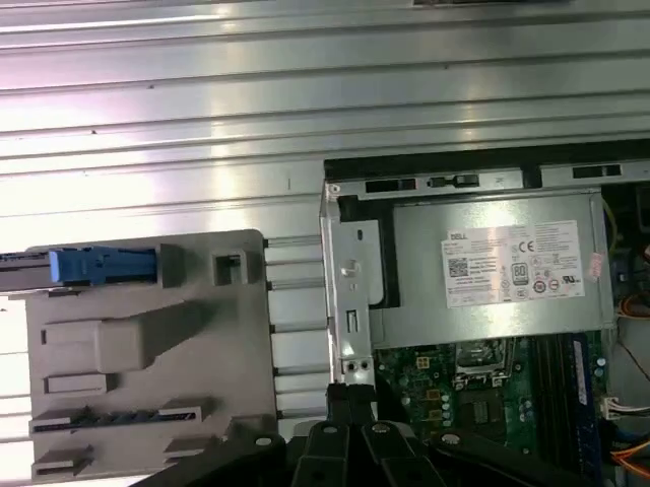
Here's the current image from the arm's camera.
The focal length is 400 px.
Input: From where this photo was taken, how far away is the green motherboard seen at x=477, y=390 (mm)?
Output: 356
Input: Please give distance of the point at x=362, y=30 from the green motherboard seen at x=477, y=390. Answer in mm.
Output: 353
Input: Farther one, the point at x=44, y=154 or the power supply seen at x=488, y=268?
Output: point at x=44, y=154
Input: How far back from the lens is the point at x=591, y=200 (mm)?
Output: 222
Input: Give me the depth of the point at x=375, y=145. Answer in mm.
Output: 384
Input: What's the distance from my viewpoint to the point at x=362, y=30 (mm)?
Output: 389
